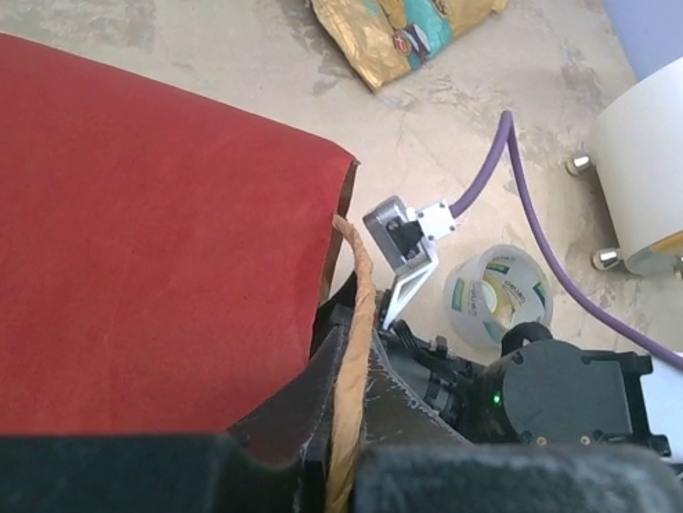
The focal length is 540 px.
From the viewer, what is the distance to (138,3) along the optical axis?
1.573 ft

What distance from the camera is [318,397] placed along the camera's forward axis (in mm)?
94

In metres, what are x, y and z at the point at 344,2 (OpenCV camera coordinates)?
(0.004, -0.259, 0.541)

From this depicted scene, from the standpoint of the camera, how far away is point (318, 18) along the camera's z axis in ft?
1.752

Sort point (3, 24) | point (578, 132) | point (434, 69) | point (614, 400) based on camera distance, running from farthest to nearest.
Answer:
point (578, 132) → point (434, 69) → point (3, 24) → point (614, 400)

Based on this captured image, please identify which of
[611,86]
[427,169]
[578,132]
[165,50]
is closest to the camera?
[165,50]

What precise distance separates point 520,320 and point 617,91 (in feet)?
1.523

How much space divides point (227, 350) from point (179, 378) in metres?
0.016

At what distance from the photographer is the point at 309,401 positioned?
0.302ft

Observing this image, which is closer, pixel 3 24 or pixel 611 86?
pixel 3 24

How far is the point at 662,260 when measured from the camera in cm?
55.7

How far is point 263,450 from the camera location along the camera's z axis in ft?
0.233

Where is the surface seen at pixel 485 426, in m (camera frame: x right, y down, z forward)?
(0.073, 0.086, 0.267)

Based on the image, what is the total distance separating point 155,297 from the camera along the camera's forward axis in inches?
6.80

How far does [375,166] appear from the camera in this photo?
0.531 meters

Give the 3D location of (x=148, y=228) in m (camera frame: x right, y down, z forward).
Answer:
(-0.064, -0.009, 0.185)

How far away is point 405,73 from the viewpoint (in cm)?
59.0

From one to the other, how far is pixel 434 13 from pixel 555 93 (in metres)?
0.213

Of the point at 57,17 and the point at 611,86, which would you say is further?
the point at 611,86

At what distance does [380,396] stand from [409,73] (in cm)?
55.2

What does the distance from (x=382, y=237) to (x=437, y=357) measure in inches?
3.30

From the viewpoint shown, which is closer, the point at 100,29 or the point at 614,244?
the point at 100,29

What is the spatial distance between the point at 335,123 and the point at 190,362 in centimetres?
39.9
